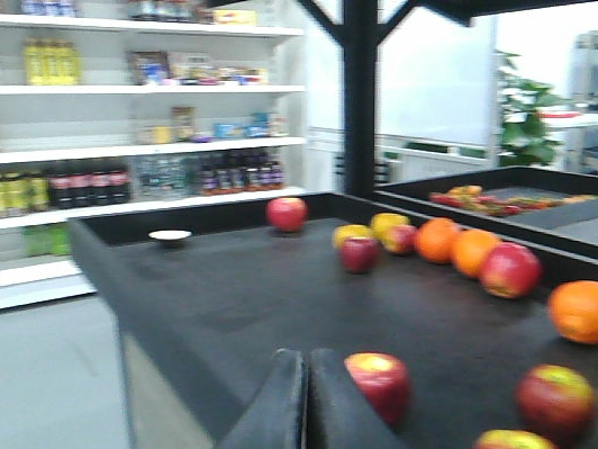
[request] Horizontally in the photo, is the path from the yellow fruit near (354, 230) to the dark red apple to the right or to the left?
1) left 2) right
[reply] 2)
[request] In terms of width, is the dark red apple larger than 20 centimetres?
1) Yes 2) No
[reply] 2)
